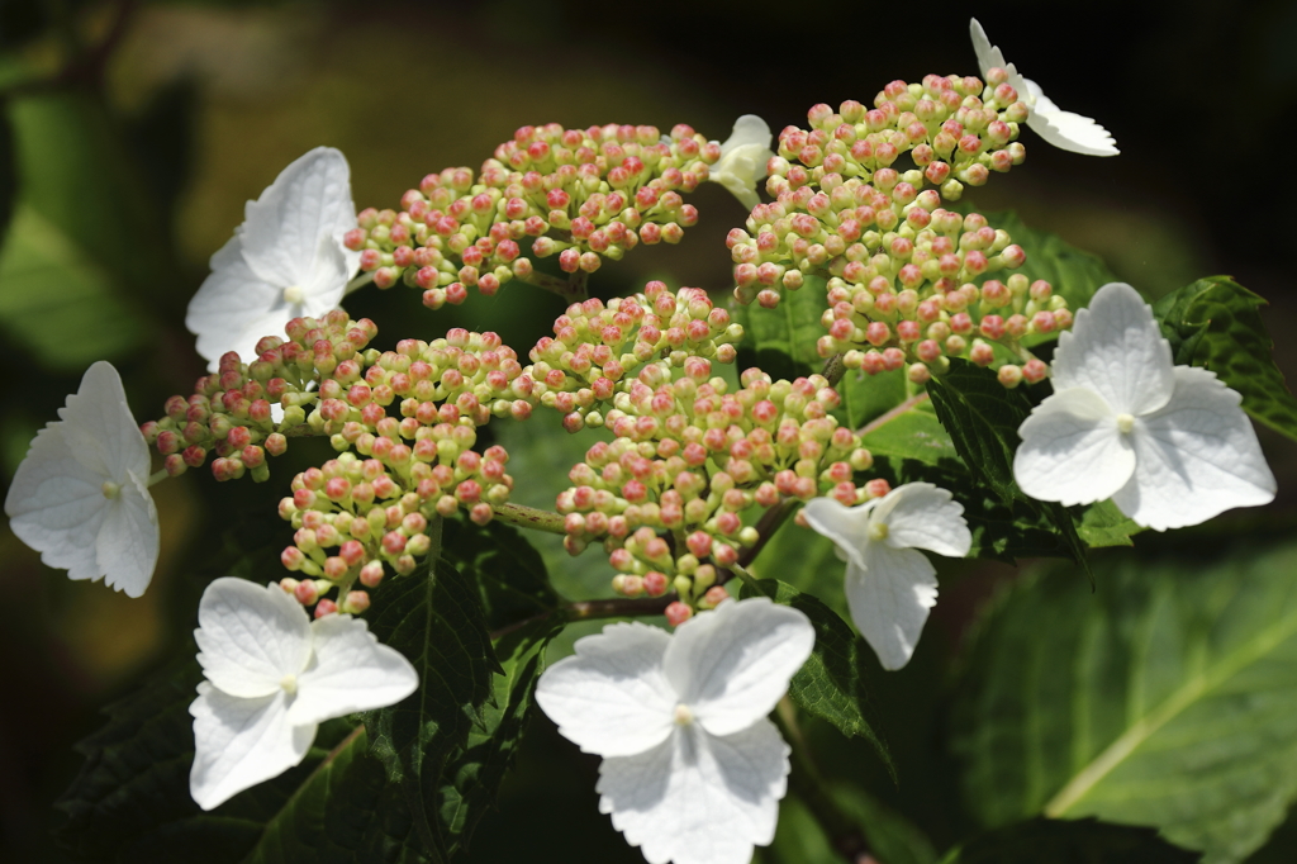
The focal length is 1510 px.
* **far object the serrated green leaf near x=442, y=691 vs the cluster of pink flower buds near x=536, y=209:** The cluster of pink flower buds
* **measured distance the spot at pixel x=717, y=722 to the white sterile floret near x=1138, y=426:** 6 cm
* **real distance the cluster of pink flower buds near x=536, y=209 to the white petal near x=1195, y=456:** 9 cm
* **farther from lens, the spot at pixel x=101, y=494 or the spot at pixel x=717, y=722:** The spot at pixel x=101, y=494
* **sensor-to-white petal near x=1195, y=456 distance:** 18 cm
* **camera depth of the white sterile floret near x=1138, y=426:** 18 cm
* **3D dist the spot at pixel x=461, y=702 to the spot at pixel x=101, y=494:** 5 cm
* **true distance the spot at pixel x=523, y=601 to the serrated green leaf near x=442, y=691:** 3 cm
